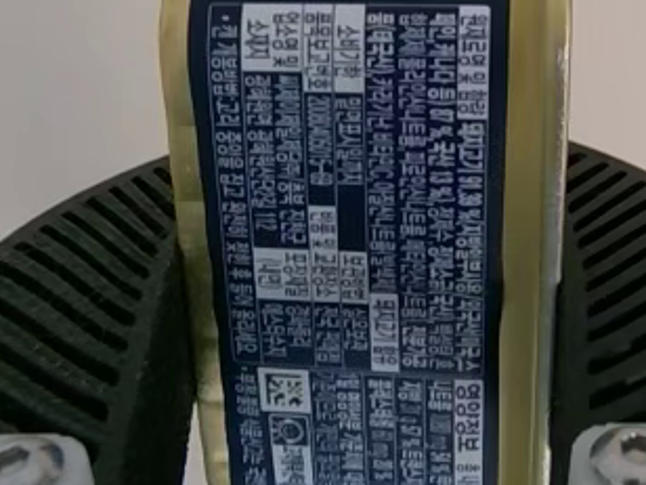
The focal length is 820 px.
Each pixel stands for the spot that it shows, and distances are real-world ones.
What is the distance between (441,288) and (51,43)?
19.5 cm

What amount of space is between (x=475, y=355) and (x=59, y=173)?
7.71 inches

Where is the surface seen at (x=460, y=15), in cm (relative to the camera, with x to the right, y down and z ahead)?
(1.5, -2.6, 9.0)

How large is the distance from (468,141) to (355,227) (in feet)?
0.06

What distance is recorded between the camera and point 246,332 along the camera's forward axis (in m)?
0.11

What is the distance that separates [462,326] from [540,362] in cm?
1.1

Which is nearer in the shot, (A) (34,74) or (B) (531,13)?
(B) (531,13)

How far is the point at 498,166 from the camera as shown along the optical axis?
9.4cm

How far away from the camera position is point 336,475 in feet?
0.38

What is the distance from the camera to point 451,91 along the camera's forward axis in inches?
3.64

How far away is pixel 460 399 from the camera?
0.11m

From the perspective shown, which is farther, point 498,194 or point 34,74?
point 34,74

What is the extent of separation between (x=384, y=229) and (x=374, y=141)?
1.1 cm

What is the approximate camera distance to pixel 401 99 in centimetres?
9.4

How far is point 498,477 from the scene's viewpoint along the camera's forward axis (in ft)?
0.36

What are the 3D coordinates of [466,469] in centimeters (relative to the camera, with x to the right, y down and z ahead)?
(1.9, 3.0, 11.0)

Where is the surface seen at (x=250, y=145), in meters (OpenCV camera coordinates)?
(-0.009, -0.012, 0.101)

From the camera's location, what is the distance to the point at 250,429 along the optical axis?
0.12m

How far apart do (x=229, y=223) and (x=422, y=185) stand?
2.5 centimetres

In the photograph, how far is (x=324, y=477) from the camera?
0.12 meters
